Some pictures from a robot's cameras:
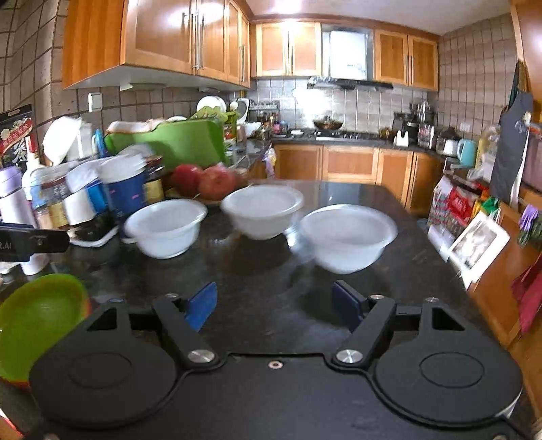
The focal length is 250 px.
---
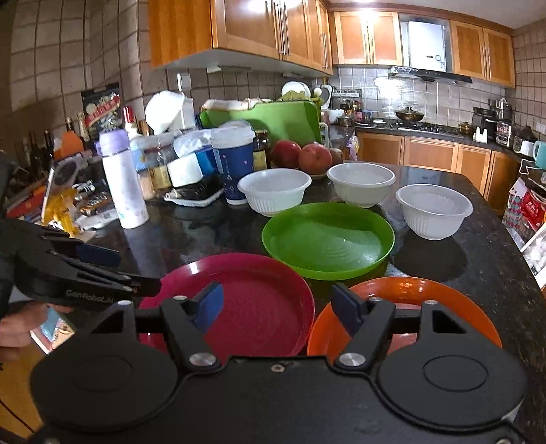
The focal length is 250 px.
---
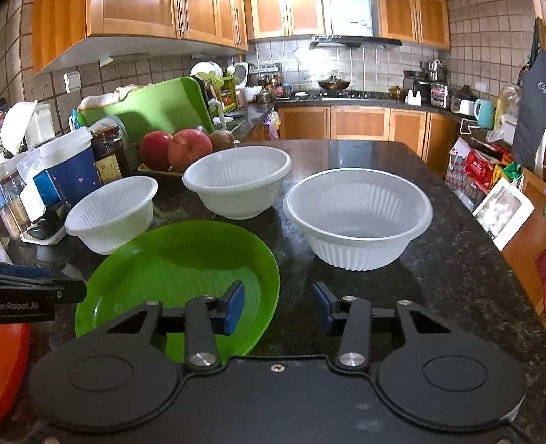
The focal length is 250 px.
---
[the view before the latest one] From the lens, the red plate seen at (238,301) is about 0.26 m away.
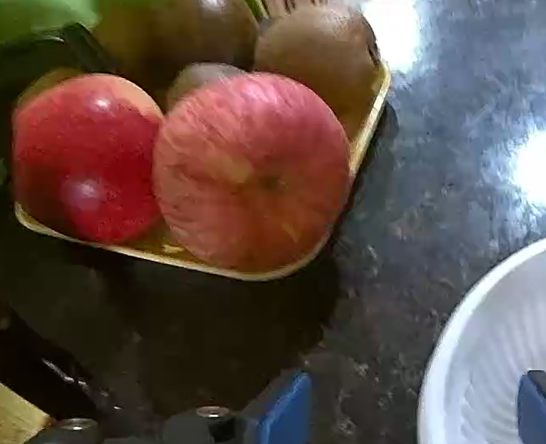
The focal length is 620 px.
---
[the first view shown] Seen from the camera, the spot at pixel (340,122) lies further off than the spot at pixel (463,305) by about 2.29 m.
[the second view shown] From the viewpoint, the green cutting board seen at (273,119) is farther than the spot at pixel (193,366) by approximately 0.69 m.
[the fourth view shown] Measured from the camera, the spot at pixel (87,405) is 0.26 m away.
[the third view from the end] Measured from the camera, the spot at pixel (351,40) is 2.12 m away.
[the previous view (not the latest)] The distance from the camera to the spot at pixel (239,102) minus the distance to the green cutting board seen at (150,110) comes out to 1.52 m.
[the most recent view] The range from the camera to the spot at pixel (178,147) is 0.23 m.
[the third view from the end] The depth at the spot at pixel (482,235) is 0.34 m.
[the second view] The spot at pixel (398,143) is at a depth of 2.28 m.
